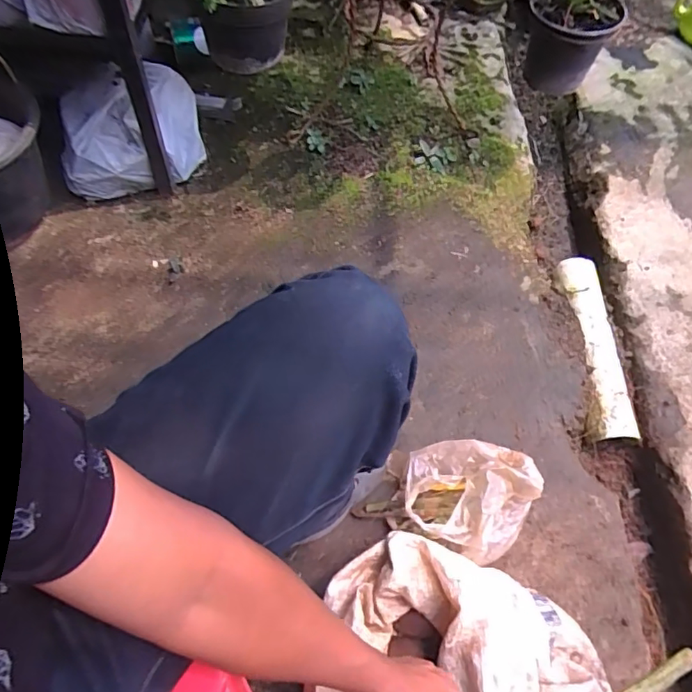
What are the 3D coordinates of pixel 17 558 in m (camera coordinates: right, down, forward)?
(-0.181, 0.117, 0.287)

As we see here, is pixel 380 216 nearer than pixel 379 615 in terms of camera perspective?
No

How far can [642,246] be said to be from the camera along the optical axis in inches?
42.99

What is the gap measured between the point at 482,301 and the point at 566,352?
184 millimetres

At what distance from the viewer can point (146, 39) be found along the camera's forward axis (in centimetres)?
123.1

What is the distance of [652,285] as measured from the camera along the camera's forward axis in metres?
1.041

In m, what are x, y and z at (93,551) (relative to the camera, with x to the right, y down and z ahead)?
(-0.148, 0.120, 0.306)

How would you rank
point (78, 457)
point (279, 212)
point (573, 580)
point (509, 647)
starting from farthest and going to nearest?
point (279, 212), point (573, 580), point (509, 647), point (78, 457)

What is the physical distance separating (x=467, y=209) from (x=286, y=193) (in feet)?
1.262

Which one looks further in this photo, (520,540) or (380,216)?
(380,216)

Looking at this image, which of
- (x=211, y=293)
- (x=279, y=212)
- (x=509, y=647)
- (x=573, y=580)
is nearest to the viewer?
(x=509, y=647)

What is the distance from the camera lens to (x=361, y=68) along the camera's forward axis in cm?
129.5

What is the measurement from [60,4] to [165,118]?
26.7 centimetres

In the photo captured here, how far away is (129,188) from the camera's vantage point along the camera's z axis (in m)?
1.023

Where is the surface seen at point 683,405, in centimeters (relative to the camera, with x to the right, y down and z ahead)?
(59.7, 10.5, 91.9)

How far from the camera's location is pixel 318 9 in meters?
1.282

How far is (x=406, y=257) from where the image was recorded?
1.029 m

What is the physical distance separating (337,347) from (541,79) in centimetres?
94.3

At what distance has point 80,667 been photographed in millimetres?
377

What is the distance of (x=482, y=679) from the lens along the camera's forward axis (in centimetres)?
58.8

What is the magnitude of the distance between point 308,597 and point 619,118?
1.368 meters

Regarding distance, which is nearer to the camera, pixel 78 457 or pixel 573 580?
pixel 78 457

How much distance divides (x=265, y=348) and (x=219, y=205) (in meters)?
0.760
